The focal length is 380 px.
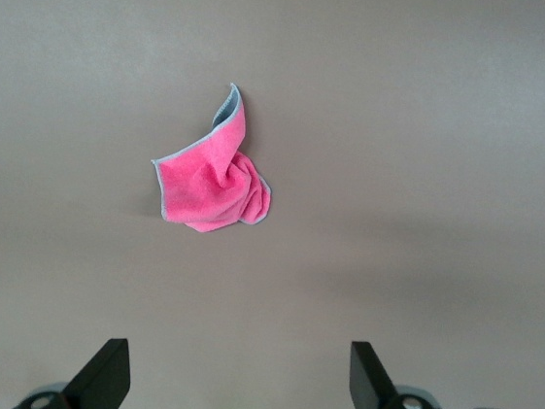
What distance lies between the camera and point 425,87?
518mm

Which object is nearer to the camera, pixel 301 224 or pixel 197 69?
pixel 197 69

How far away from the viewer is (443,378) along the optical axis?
621mm

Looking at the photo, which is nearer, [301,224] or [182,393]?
[301,224]

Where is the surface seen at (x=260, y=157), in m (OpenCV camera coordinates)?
(-0.017, -0.067, 0.544)

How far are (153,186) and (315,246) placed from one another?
259 mm

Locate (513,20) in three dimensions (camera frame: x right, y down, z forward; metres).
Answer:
(0.317, -0.242, 0.498)

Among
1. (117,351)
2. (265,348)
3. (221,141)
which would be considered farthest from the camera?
(265,348)

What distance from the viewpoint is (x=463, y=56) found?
509 millimetres

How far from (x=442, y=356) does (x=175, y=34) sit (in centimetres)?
63.9

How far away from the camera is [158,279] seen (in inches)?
23.12

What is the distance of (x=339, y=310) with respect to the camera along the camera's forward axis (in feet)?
1.951

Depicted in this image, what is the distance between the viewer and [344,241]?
0.569 m

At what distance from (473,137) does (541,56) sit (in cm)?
13.1

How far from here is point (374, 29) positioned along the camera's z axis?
1.649ft

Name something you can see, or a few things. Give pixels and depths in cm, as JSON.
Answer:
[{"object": "towel", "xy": [213, 176], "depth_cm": 52.5}]

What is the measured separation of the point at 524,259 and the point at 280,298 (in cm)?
37.9

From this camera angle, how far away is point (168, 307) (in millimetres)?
598
